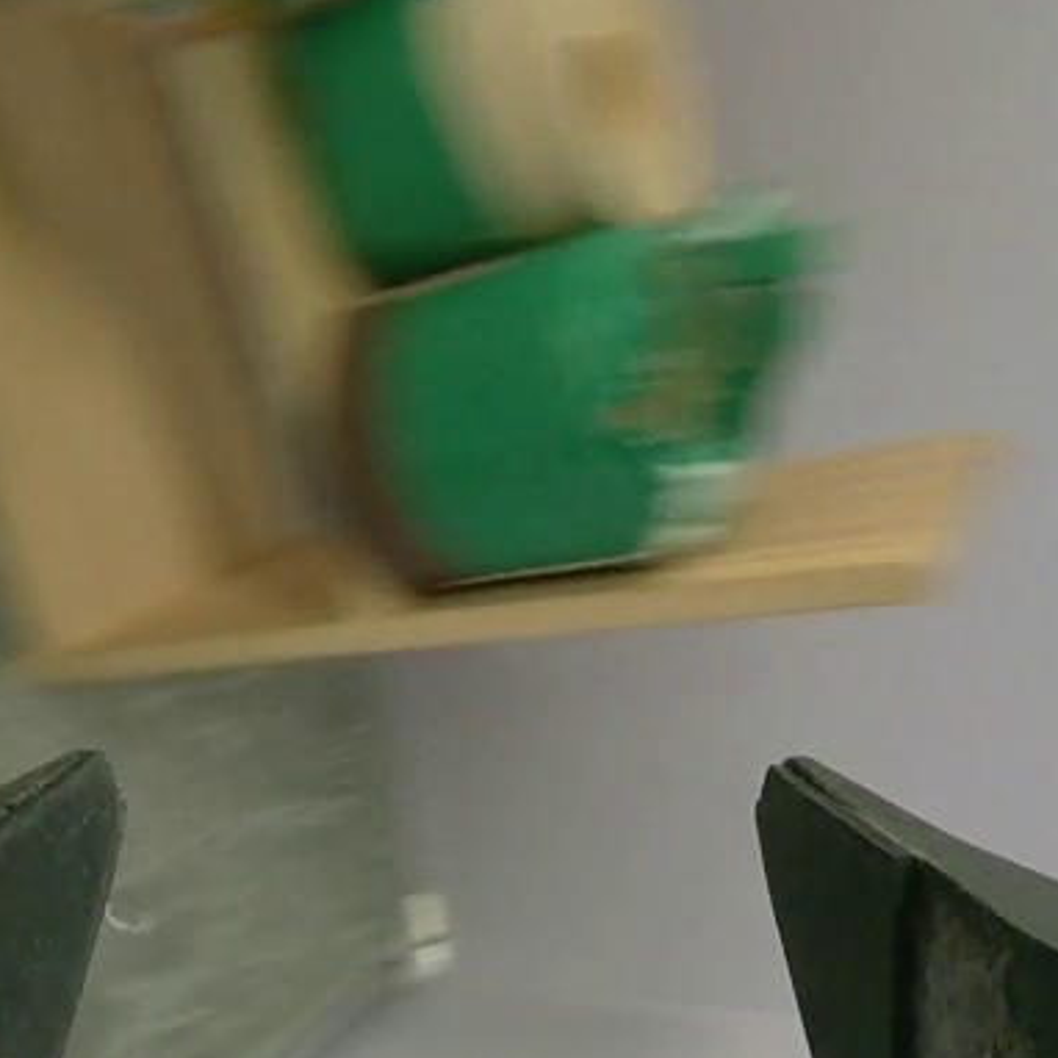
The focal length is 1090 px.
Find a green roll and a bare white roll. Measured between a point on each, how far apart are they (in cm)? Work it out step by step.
Green roll: at (560, 408), depth ≈ 34.2 cm
Bare white roll: at (560, 84), depth ≈ 33.5 cm
Difference in the image plane ≈ 9.9 cm
Depth difference = 34.2 - 33.5 = 0.7 cm
Straight-line distance = √(difference in the image plane² + depth difference²) = √(9.9² + 0.7²) = 9.9 cm
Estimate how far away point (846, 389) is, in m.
0.632
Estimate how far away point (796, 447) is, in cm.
65.6
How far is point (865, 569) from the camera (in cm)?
32.1
